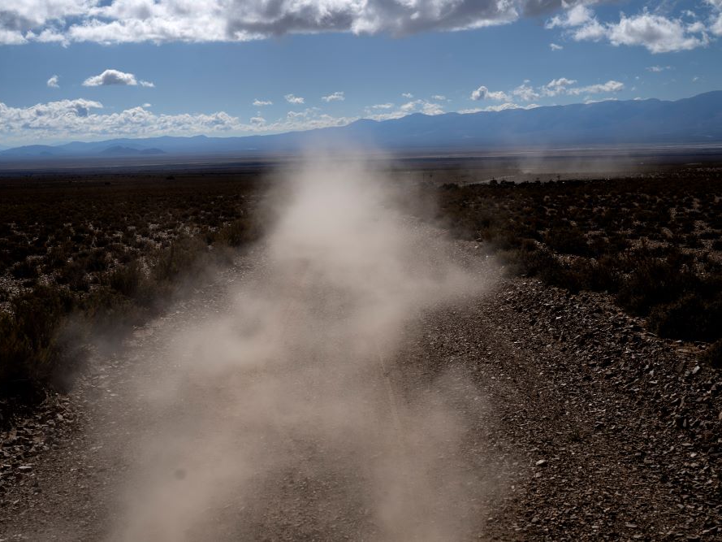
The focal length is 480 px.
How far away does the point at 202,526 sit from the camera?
17.0 ft

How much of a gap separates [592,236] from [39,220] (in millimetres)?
30581

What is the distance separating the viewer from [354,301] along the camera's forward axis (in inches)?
523

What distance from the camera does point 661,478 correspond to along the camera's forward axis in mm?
5815

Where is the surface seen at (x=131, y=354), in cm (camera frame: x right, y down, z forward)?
(-454, 165, 945)

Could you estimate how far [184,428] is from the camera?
23.3 ft

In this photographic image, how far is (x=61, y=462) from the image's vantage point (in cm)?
616

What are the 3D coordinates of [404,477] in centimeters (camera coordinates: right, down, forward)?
(54, 255, 600)

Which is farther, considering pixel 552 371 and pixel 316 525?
pixel 552 371

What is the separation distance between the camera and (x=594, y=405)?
7428 millimetres

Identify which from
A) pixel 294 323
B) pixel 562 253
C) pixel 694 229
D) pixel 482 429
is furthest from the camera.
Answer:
pixel 694 229

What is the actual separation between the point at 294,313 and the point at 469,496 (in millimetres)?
7442

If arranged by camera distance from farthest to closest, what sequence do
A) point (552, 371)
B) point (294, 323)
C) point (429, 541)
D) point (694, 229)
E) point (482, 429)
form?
point (694, 229) > point (294, 323) > point (552, 371) > point (482, 429) > point (429, 541)

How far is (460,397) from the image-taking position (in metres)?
7.96

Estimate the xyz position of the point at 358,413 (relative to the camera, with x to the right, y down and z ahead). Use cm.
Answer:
(-4, 219, 748)

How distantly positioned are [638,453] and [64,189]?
247 ft

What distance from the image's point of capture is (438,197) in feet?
127

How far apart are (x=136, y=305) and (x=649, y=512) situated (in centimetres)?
1098

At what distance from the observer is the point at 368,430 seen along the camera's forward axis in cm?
702

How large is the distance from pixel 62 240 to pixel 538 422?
75.3ft

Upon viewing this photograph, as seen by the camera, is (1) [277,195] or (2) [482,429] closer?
(2) [482,429]

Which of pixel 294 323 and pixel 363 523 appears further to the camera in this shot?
pixel 294 323

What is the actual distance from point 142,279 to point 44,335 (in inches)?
194
